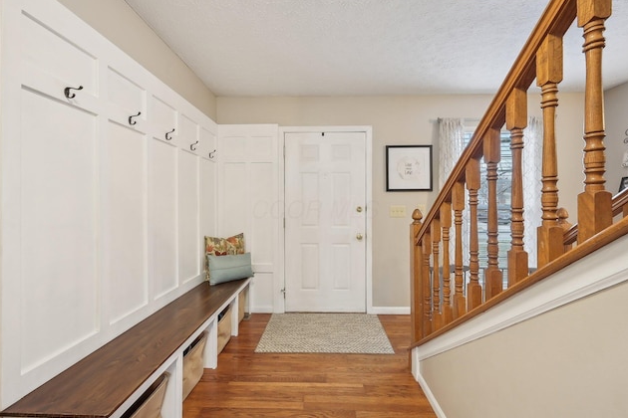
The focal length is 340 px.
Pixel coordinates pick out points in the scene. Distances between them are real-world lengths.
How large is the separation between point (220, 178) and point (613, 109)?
13.3ft

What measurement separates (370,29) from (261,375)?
8.12 ft

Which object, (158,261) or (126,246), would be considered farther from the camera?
(158,261)

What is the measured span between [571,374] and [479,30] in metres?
2.25

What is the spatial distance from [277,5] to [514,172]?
5.47 feet

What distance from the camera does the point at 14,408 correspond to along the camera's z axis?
1.19 m

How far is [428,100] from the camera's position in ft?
11.8

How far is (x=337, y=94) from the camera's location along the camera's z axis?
3533 mm

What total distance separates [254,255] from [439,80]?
8.35 ft

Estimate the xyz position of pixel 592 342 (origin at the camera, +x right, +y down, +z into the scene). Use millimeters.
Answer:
(639, 308, 767)

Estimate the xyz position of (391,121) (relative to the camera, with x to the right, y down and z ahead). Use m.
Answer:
(0.83, -0.94, 3.60)

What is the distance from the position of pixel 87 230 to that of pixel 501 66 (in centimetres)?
325

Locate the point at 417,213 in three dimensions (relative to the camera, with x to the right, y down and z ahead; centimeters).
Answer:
(67, 3, 218)

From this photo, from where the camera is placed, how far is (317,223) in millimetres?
3651

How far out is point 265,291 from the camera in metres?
3.62

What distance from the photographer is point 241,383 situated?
86.5 inches

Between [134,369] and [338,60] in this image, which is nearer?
[134,369]

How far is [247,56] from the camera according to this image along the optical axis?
105 inches

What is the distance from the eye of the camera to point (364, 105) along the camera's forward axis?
11.8 ft

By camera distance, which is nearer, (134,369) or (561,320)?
(561,320)

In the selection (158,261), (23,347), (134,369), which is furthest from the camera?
(158,261)

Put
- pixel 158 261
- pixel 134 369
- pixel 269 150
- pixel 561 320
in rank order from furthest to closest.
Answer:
pixel 269 150 > pixel 158 261 > pixel 134 369 > pixel 561 320

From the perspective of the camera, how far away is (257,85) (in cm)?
327
